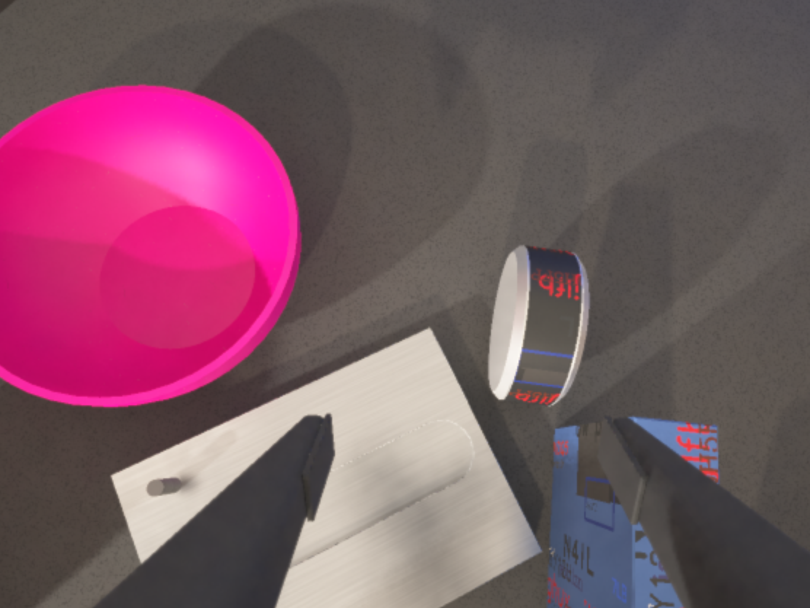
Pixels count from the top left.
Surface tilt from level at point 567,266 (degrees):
32°
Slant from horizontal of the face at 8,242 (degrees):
64°
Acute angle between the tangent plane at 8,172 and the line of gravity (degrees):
9°
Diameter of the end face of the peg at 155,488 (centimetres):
0.8 cm
